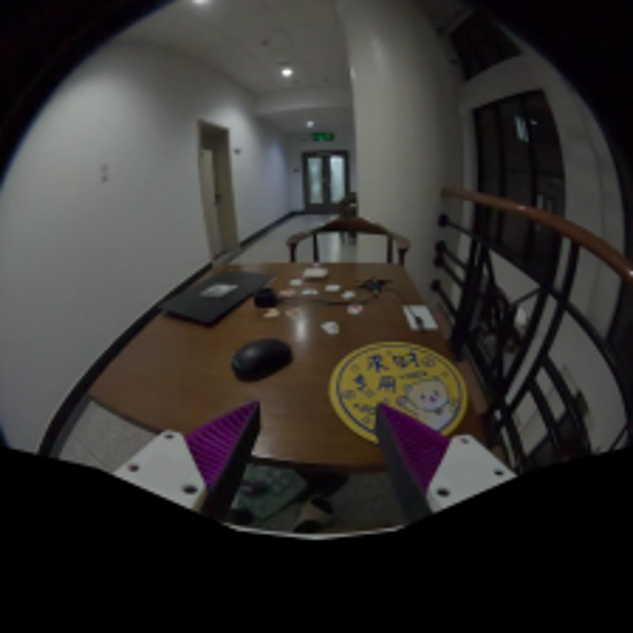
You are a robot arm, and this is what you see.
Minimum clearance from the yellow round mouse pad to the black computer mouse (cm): 7.7
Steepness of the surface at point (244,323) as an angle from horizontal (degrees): 0
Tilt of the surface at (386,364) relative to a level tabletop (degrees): 1
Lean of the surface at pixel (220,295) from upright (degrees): 89
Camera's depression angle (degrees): 30
